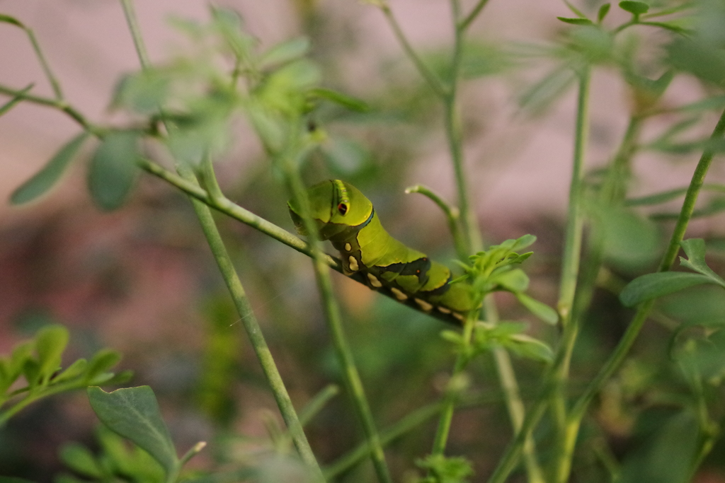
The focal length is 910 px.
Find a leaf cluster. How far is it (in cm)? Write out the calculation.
Pixel: (504, 275)
Edges: (471, 254), (557, 315)
Size in the image = sqrt((557 - 471)**2 + (315 - 254)**2) = 105 px
True size ~ 1.6 cm
Distance = focal length * true size / size in the image = 910 * 1.6 / 105 = 13.9 cm
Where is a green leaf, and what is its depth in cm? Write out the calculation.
Pixel: (658, 286)
Edges: (619, 295), (708, 277)
Size in the image = sqrt((708 - 619)**2 + (295 - 277)**2) = 91 px
True size ~ 1.4 cm
Distance = focal length * true size / size in the image = 910 * 1.4 / 91 = 14.0 cm
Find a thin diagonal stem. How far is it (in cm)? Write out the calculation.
Pixel: (413, 54)
Edges: (381, 6), (443, 95)
Size in the image = sqrt((443 - 381)**2 + (95 - 6)**2) = 108 px
True size ~ 2.3 cm
Distance = focal length * true size / size in the image = 910 * 2.3 / 108 = 19.4 cm
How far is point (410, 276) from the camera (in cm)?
17.5
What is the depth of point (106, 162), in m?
0.125
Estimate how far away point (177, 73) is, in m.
0.118
